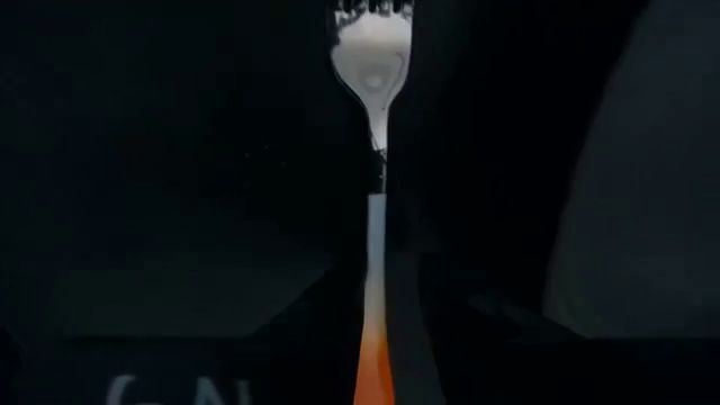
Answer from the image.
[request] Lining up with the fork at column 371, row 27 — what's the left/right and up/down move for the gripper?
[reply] 0.3 inches to the left and 2.6 inches up
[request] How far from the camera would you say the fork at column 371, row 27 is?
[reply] 3.3 inches
